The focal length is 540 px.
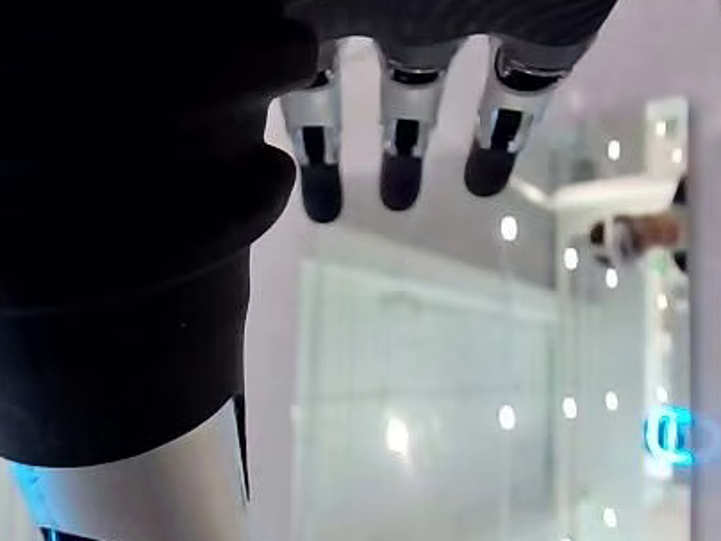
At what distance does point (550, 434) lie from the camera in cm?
69.7

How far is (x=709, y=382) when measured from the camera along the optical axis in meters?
0.57

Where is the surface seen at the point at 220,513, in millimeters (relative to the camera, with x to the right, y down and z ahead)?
(-20, 35, 78)

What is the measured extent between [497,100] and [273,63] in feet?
0.31

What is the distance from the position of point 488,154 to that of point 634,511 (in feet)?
2.06

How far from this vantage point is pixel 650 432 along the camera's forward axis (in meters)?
0.61

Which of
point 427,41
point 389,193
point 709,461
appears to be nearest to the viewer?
point 427,41

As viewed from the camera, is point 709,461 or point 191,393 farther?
point 709,461

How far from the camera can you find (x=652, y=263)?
632 millimetres

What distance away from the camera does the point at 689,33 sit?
0.63 meters

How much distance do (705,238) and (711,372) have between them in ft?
0.49

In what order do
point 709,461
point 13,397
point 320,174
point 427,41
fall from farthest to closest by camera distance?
point 709,461
point 320,174
point 427,41
point 13,397

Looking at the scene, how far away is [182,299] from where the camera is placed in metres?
0.06

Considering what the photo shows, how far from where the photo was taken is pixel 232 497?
0.263ft

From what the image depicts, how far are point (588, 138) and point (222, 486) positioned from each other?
73.4cm

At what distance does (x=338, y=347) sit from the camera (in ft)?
2.74

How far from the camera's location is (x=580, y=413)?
673 millimetres

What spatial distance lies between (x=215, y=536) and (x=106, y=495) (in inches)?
0.77

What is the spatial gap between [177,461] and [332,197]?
0.11m

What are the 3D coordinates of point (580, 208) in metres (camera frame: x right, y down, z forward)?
(0.290, -0.083, 0.701)

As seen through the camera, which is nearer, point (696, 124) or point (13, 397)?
point (13, 397)

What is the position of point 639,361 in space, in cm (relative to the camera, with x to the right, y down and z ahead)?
(33.4, 10.9, 62.9)

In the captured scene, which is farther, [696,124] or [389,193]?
[696,124]
